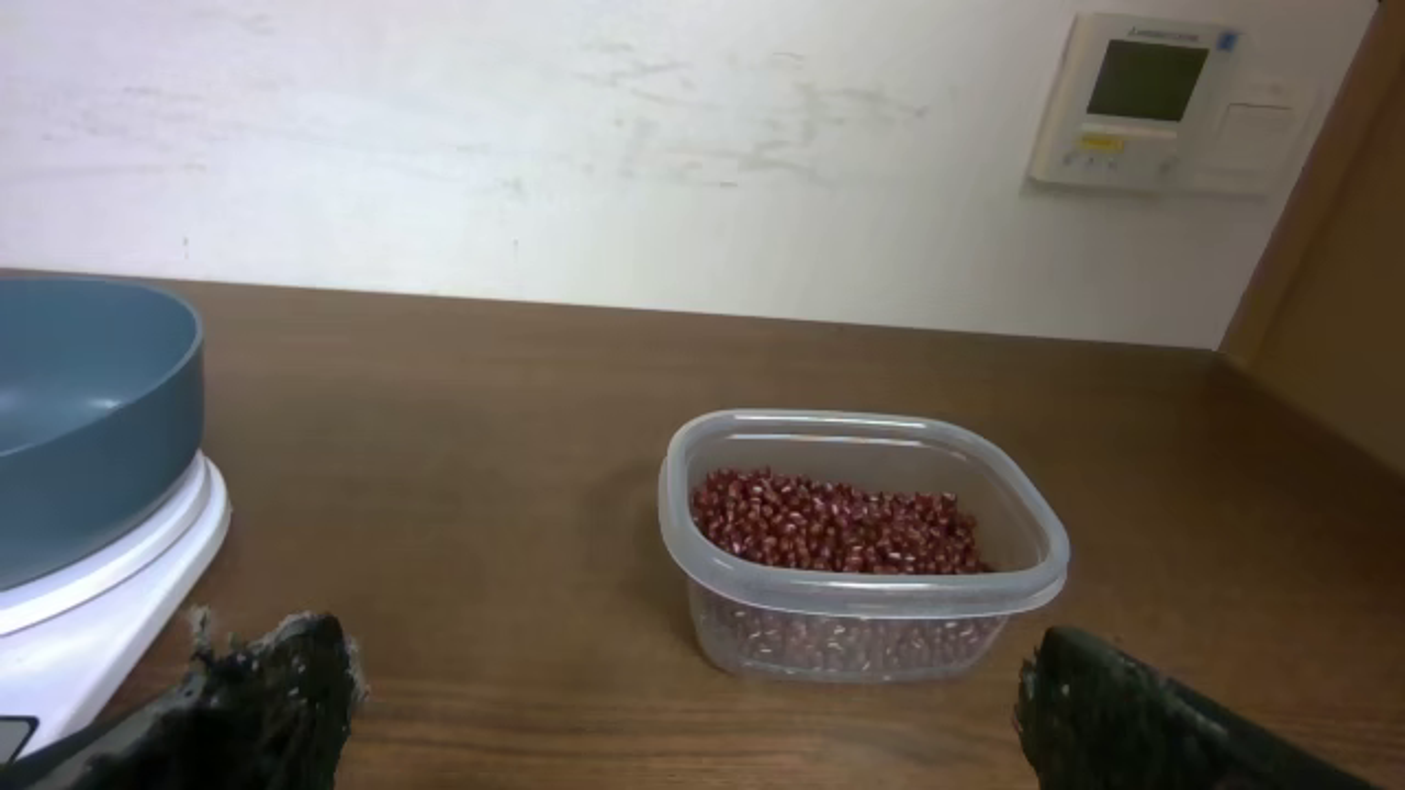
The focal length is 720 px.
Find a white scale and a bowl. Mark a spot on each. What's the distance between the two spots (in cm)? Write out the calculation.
White scale: at (84, 617), depth: about 26.3 cm
Bowl: at (793, 624), depth: about 26.8 cm
Gap across the image: about 26.5 cm
Depth gap = 26.8 - 26.3 = 0.5 cm
Straight-line distance = sqrt(gap across the image^2 + depth gap^2) = sqrt(26.5^2 + 0.5^2) = 26.5 cm
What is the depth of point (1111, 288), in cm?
65.0
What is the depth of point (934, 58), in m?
0.54
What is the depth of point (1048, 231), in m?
0.62
